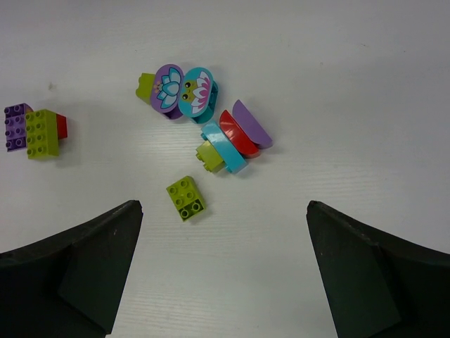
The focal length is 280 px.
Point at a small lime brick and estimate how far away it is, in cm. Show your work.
Position in the image: (185, 195)
Edges: (177, 181), (195, 214)
Span in the image = √((195 - 177)² + (214 - 181)²) = 38 px
Actual span ≈ 4.5 cm
Depth = focal length · actual span / span in the image = 280 · 4.5 / 38 = 33.2 cm
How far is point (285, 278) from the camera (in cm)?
31.8
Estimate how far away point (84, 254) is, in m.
0.092
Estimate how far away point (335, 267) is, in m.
0.111
